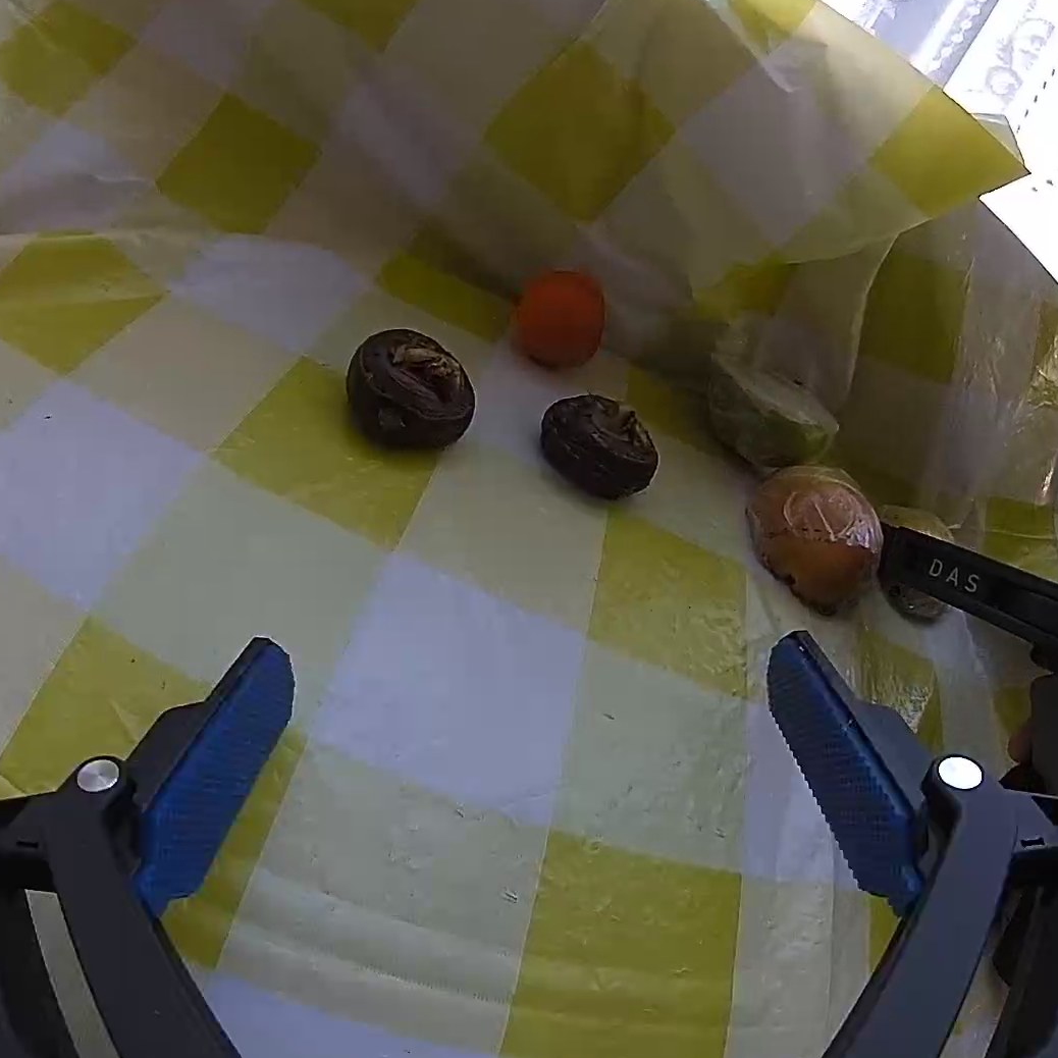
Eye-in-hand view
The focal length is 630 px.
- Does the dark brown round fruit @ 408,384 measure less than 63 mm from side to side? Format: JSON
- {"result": true}
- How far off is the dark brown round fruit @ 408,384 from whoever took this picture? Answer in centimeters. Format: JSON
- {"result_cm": 18.0}
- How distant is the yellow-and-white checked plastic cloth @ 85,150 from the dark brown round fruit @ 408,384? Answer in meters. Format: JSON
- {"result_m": 0.186}
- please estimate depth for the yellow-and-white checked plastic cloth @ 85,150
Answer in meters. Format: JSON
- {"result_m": 0.186}
